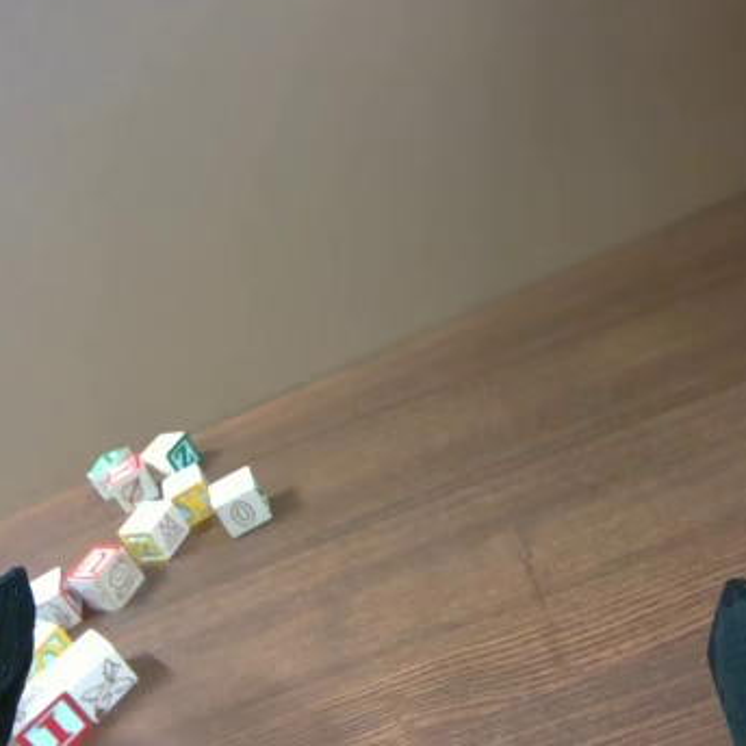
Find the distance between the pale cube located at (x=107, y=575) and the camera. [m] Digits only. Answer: 0.448
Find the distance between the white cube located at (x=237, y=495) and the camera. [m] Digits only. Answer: 0.460
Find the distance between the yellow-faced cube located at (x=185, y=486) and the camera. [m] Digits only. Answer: 0.497
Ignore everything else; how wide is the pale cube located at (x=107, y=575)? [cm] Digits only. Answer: 3.8
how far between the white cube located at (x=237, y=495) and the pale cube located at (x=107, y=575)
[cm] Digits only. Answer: 9.6
